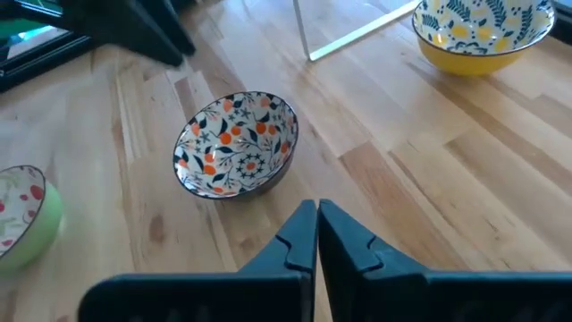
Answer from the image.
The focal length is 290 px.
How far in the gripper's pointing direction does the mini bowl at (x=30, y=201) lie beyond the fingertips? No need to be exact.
Around 8 inches

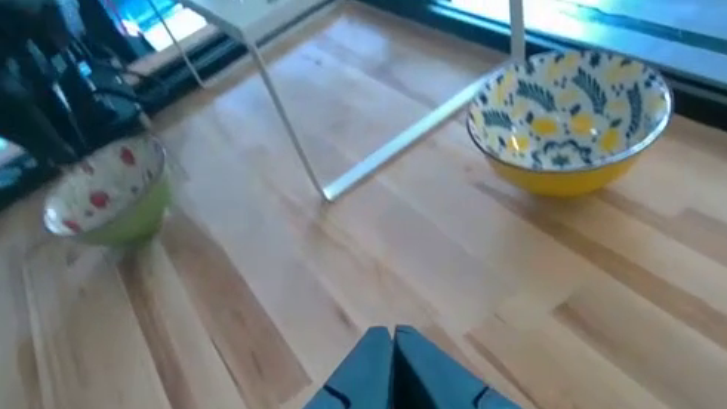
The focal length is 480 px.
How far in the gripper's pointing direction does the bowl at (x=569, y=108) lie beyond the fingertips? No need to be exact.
Around 11 inches

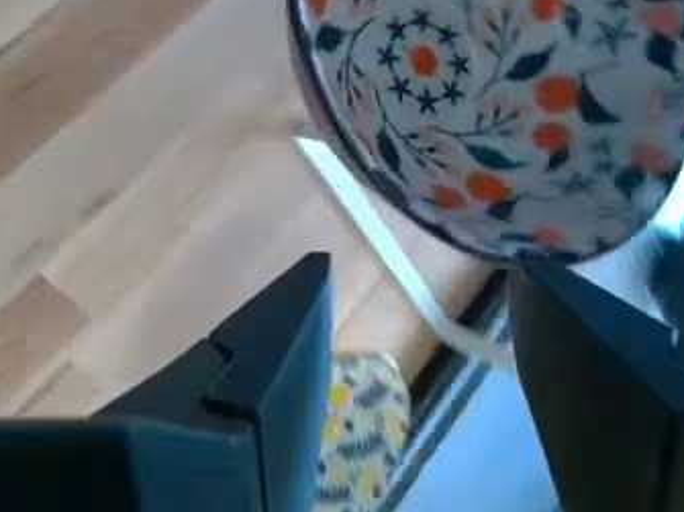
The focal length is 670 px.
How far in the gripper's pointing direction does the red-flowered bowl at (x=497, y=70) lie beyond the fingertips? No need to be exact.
Around 4 inches

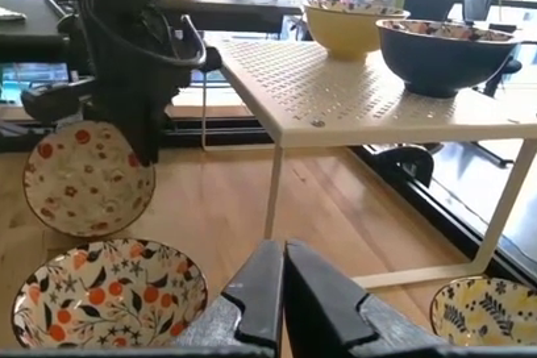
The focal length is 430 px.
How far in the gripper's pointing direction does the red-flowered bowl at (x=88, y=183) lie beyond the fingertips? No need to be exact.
Around 12 inches

